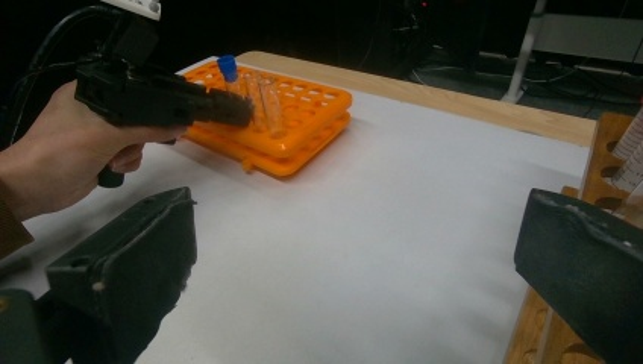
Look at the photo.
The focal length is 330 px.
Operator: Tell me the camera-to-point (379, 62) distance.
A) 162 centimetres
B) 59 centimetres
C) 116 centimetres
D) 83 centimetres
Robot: A
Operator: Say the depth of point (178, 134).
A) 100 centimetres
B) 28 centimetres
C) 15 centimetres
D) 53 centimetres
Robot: B
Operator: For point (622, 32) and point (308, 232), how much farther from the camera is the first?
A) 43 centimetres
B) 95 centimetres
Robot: B
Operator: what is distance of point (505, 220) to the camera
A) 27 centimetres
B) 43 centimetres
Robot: A
